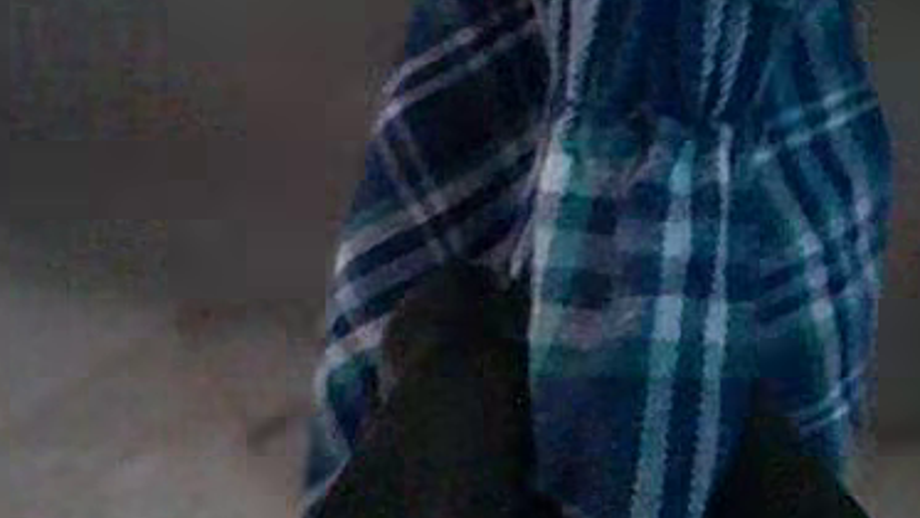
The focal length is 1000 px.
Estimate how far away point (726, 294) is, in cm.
6.2
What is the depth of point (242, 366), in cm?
89.1
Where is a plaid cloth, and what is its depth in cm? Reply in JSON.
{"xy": [635, 122], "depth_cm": 6.5}
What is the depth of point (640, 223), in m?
0.062
